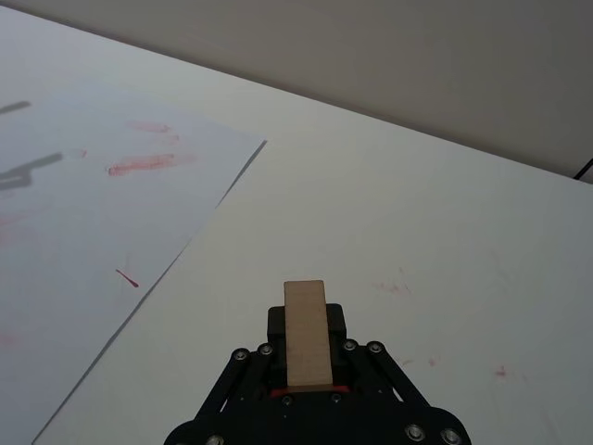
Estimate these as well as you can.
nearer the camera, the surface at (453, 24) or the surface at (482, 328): The surface at (482, 328).
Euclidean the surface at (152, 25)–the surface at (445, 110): 33 centimetres.
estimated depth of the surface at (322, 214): 30 centimetres.
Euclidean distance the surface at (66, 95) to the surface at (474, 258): 40 centimetres.
